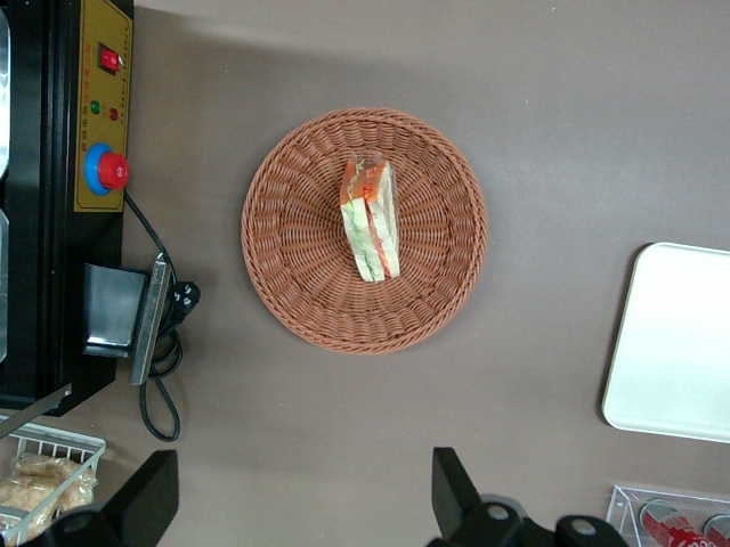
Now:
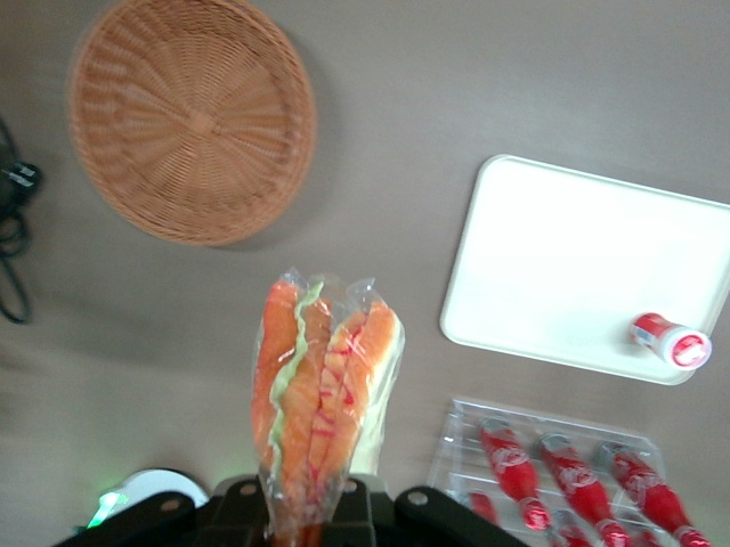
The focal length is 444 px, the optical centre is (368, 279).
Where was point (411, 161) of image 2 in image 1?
[565, 252]
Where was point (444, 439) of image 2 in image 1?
hidden
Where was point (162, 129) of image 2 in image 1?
[322, 240]
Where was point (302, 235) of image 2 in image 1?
[459, 332]
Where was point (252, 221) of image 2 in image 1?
[422, 327]
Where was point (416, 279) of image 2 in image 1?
[574, 367]
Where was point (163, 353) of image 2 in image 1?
[315, 461]
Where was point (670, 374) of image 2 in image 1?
out of view
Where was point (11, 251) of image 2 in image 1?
[164, 369]
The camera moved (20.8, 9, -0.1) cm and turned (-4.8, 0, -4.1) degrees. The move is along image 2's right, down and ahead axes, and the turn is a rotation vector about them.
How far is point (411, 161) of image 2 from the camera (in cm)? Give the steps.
Same point in image 1: (565, 252)
Lens distortion: small
With the camera's turn undone = (565, 252) rotated by (4.8, 0, 4.1) degrees = (569, 229)
Shift in x = 569 - 411 = 158 px
Pixels from centre = 569 - 368 = 201 px
Depth = (focal length * move right - pixels from centre * move ahead) / shift = (444 * 20.8 - 201 * (-0.1)) / 158 = (9235.2 - (-20.1)) / 158 = 9255.3 / 158 = 58.6 cm
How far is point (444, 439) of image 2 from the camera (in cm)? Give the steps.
Same point in image 1: hidden, so can't triangulate
Depth by eye ~ 67.2 cm
